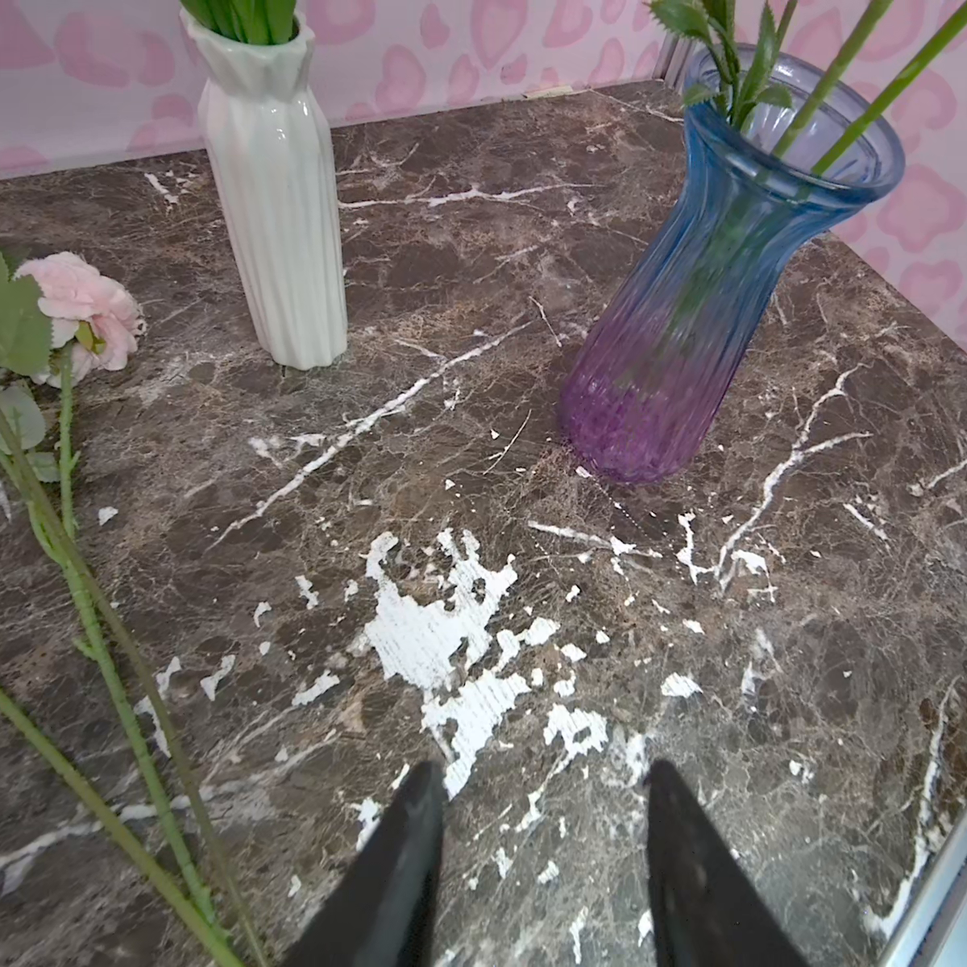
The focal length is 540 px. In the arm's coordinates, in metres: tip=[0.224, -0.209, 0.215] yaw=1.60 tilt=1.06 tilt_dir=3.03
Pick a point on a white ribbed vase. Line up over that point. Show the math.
White ribbed vase: pixel (275, 192)
Going straight down, the gripper lands at: (444, 834)
Gap right in the image: about -0.119 m
Gap up in the image: about 0.253 m
Image right, in the arm's axes = (cos(yaw), sin(yaw)) = (cos(1.60), sin(1.60)) = (-0.029, 1.000)
Image up, in the arm's axes = (-sin(yaw), cos(yaw)) = (-1.000, -0.029)
Move = gap right * image right + gap up * image up = -0.119 * (-0.029, 1.000) + 0.253 * (-1.000, -0.029) = (-0.250, -0.126) m
Target = tip + move = (0.224, -0.209) + (-0.250, -0.126) = (-0.026, -0.335) m
Length of the move = sqrt((-0.250)^2 + (-0.126)^2) = 0.280 m
Lined up before moving (within 0.02 m)? 0.280 >= 0.02, so no
